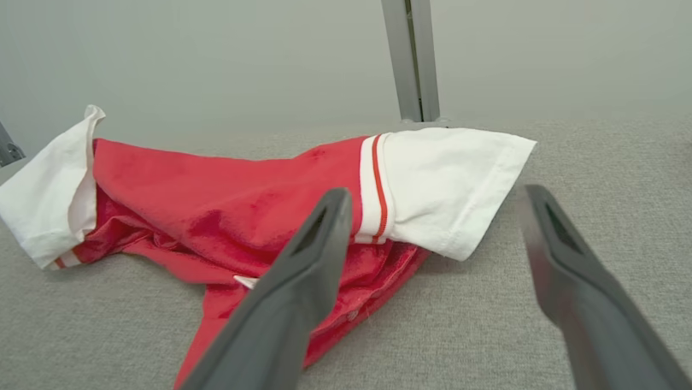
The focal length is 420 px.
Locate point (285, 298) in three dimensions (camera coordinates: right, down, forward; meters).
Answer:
(-0.010, 0.018, 0.080)

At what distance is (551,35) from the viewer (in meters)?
0.613

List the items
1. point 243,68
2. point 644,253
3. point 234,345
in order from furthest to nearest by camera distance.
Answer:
point 243,68, point 644,253, point 234,345

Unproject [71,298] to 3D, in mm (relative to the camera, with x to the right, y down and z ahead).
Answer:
(-184, 69, 320)

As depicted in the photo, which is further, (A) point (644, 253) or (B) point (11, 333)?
(B) point (11, 333)

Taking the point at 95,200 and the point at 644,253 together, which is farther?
the point at 95,200

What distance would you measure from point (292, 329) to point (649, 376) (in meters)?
0.057

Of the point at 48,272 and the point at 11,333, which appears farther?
the point at 48,272

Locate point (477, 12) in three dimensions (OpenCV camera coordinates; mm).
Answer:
(208, -293, 632)

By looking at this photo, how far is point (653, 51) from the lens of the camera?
0.574m

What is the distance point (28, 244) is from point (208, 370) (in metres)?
0.324

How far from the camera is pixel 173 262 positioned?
0.291 m

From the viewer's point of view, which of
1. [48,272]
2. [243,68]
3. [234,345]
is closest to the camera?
[234,345]

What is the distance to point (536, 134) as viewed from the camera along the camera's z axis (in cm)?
38.0

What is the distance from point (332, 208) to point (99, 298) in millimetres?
272

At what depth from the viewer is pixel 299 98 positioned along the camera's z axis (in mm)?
822

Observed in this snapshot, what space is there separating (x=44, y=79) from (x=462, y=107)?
0.900 metres

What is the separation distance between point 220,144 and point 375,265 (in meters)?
0.318

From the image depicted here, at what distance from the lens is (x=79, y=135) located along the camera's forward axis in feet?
1.154

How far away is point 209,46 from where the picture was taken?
2.690ft

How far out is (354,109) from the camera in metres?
0.799

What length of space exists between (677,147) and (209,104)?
81.6 cm

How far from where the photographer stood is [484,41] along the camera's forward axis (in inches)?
25.76
